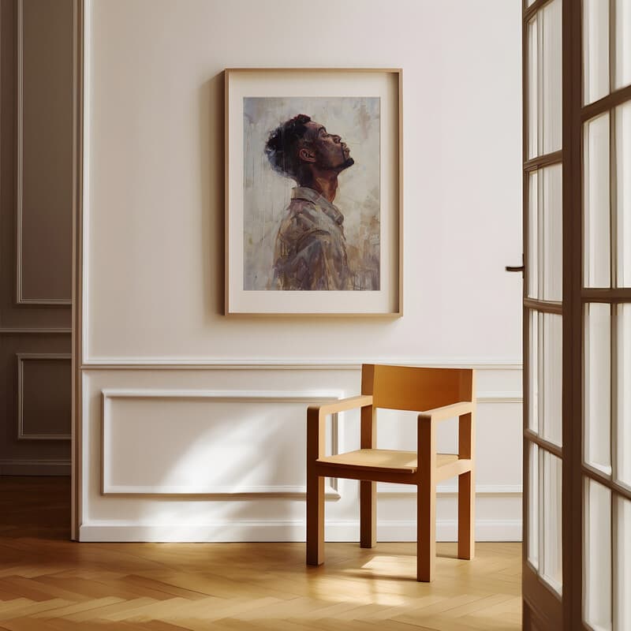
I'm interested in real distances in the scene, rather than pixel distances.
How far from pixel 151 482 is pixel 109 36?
73.7 inches

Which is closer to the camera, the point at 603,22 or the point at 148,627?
the point at 603,22

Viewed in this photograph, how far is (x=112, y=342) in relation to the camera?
361 cm

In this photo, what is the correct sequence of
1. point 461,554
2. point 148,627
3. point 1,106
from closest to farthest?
point 148,627 < point 461,554 < point 1,106

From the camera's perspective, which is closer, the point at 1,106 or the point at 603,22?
the point at 603,22

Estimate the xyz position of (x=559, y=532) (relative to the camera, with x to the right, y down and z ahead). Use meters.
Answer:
(0.60, 0.53, 2.11)

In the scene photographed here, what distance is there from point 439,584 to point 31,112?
3.68 meters

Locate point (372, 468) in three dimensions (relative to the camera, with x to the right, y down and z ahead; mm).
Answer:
(203, 544, 3045)

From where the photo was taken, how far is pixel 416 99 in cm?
361

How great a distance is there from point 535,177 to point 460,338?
53.7 inches

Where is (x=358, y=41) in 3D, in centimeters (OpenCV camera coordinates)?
(18, -115, 360)

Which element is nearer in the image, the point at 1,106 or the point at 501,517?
the point at 501,517

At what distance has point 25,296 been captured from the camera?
16.7 ft

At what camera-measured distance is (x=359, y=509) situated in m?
3.63

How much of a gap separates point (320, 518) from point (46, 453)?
97.4 inches

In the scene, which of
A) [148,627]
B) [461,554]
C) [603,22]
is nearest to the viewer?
[603,22]

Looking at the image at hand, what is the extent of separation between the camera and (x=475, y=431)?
3551mm

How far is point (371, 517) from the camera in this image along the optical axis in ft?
11.5

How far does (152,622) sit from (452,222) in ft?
6.54

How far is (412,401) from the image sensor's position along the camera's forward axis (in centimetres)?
345

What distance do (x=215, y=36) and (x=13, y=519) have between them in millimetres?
2337

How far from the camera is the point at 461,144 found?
3.62m

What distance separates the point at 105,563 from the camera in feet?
10.7
